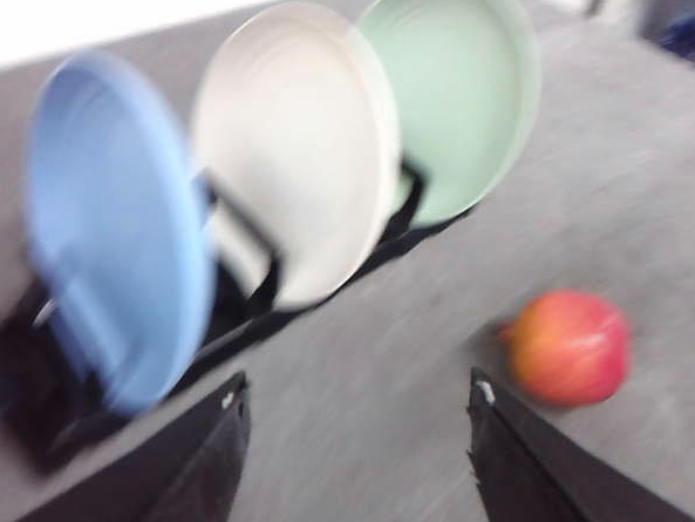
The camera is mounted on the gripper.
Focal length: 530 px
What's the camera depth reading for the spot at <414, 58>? 19.0 inches
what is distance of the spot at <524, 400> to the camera 15.5 inches
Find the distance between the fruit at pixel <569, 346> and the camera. 13.7 inches
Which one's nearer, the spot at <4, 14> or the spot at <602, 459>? the spot at <602, 459>
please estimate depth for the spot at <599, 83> 28.9 inches
